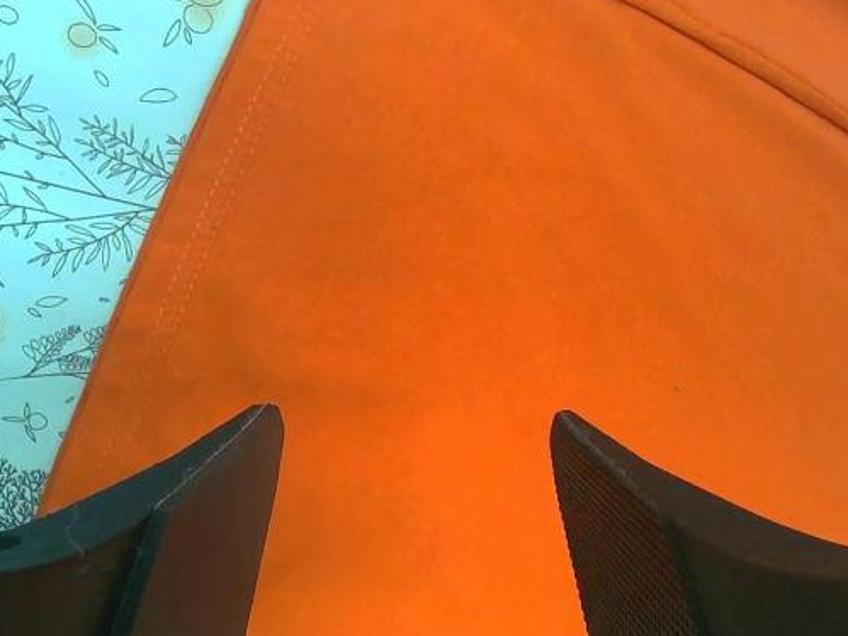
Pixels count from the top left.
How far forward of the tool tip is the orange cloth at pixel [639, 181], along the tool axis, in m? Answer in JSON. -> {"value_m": 0.131}
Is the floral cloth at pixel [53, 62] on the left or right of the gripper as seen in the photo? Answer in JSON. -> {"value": "left"}
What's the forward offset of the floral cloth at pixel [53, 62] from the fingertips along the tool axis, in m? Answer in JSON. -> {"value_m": 0.123}
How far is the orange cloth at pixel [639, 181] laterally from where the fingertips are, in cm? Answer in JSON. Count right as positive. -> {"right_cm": 8.6}
